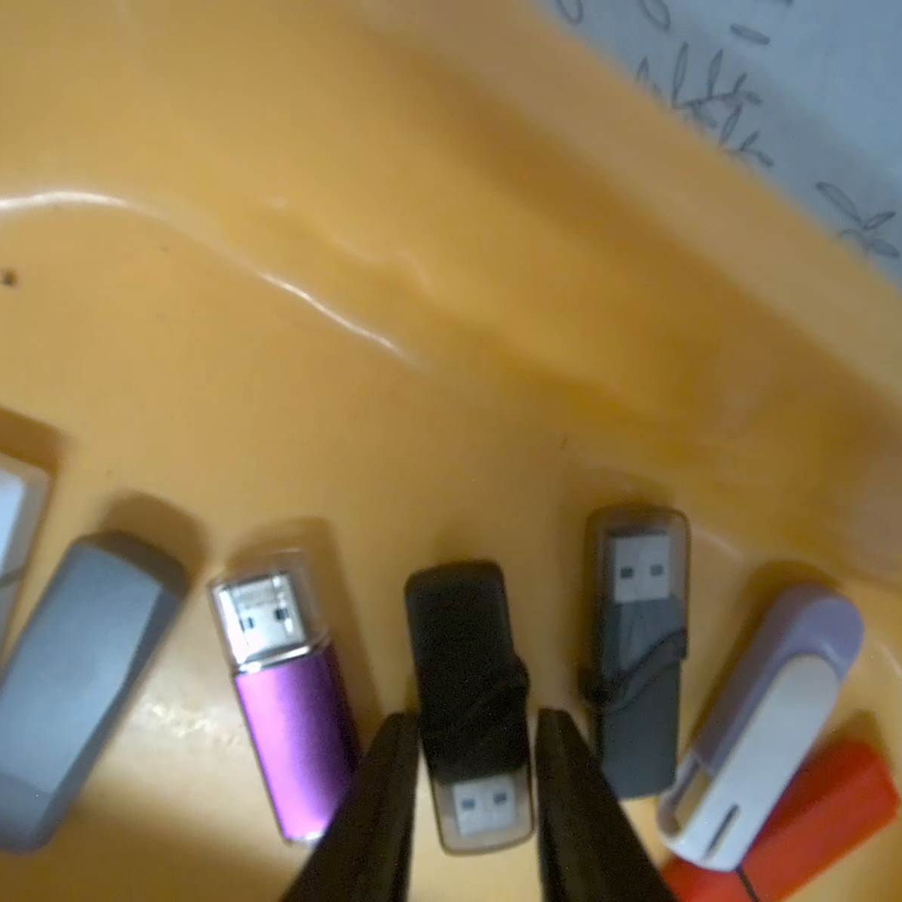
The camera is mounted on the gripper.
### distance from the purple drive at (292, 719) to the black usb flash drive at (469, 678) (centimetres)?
Straight line: 3 centimetres.

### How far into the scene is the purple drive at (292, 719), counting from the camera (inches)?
It's roughly 4 inches from the lens.

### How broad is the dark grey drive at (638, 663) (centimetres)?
Just about 2 centimetres.

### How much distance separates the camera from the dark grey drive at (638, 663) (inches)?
It's roughly 4 inches from the lens.

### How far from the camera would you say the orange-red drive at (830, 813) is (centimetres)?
That's 11 centimetres.

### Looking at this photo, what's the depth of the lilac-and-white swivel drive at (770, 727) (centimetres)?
The camera is 10 centimetres from the lilac-and-white swivel drive at (770, 727).

